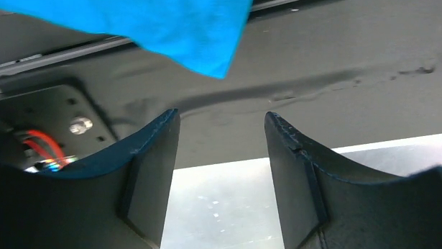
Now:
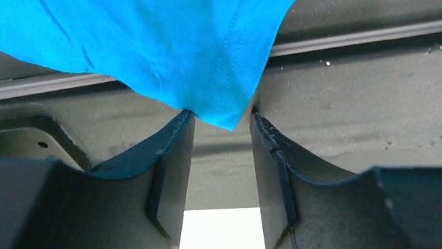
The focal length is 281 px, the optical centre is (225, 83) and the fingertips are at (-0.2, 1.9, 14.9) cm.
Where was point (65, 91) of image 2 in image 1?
[89, 56]
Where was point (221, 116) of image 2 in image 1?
[213, 66]
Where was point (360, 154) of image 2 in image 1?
[335, 94]
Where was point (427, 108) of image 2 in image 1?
[382, 45]
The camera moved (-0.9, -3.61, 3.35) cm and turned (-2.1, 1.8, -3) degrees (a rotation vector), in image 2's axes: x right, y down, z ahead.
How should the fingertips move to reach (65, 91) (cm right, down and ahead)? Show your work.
In image 1: (89, 56)
Lens distortion: small
With the camera's turn undone = (89, 56) rotated by (2.1, -1.8, 3) degrees = (79, 38)
Disparity in y = 38 − 91 = -53 px
Pixels from centre = 38 − 83 = -45 px
Depth = (focal length × move down − pixels from centre × move ahead) ÷ disparity = (281 × (-3.61) − (-45) × 3.35) ÷ (-53) = (-1014.41 − (-150.75)) ÷ (-53) = -863.66 ÷ (-53) = 16.3 cm
Right of the camera = (x − centre x) × depth ÷ focal length = (65 − 225) × 16.3 ÷ 281 = -9.3 cm
Down from the camera = (y − centre y) × depth ÷ focal length = (91 − 83) × 16.3 ÷ 281 = 0.5 cm
Offset = (right, down, depth) − fingertips = (-9.3, 0.5, 16.3) − (-0.2, 1.9, 14.9) = (-9.1, -1.4, 1.4) cm
Would the fingertips close on that exact spot? no
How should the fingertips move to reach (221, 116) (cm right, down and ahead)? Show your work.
In image 1: (213, 66)
Lens distortion: small
With the camera's turn undone = (213, 66) rotated by (2.1, -1.8, 3) degrees = (205, 55)
Disparity in y = 55 − 116 = -61 px
Pixels from centre = 55 − 83 = -28 px
Depth = (focal length × move down − pixels from centre × move ahead) ÷ disparity = (281 × (-3.61) − (-28) × 3.35) ÷ (-61) = (-1014.41 − (-93.8)) ÷ (-61) = -920.61 ÷ (-61) = 15.1 cm
Right of the camera = (x − centre x) × depth ÷ focal length = (221 − 225) × 15.1 ÷ 281 = -0.2 cm
Down from the camera = (y − centre y) × depth ÷ focal length = (116 − 83) × 15.1 ÷ 281 = 1.8 cm
Offset = (right, down, depth) − fingertips = (-0.2, 1.8, 15.1) − (-0.2, 1.9, 14.9) = (0.0, -0.1, 0.2) cm
Would the fingertips close on that exact spot? yes
